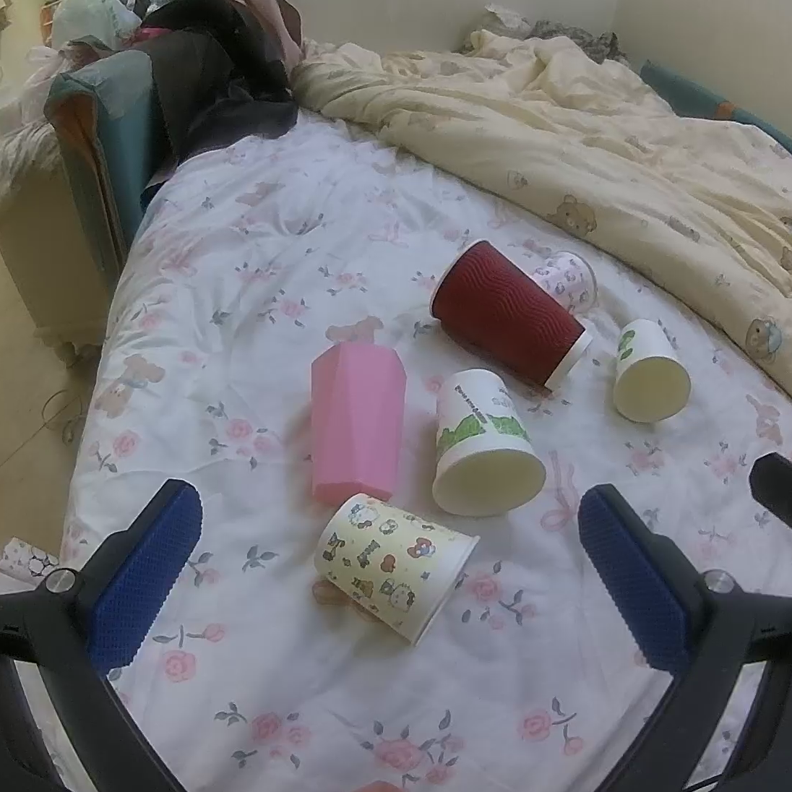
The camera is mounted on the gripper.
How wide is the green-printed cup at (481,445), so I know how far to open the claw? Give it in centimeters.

approximately 6 centimeters

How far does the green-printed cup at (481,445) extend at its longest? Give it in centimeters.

approximately 10 centimeters

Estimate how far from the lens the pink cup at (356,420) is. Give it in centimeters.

approximately 27 centimeters

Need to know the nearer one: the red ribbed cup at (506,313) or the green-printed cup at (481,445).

the green-printed cup

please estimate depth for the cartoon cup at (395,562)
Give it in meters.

approximately 0.20 meters

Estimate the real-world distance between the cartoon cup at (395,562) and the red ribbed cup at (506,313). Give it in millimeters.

approximately 224 millimeters

